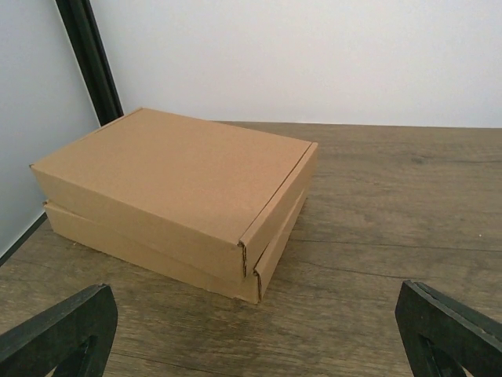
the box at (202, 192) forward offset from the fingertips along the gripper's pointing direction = 12.3 centimeters
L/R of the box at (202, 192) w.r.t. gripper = Left
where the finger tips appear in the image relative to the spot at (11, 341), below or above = Above
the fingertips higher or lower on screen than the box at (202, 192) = Lower
